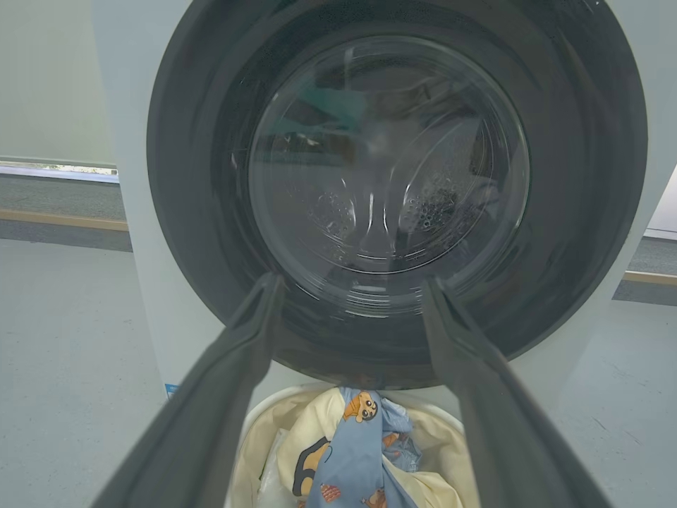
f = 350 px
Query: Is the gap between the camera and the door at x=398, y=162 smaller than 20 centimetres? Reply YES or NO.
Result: NO
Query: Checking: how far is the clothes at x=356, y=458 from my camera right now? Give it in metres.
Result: 0.390 metres
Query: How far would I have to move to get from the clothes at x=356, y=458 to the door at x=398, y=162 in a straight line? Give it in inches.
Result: 13.2 inches
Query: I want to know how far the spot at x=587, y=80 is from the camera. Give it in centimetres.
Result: 27.6 centimetres
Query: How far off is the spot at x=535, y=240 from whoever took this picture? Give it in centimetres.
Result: 36.5 centimetres
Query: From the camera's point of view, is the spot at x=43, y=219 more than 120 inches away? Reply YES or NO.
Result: NO
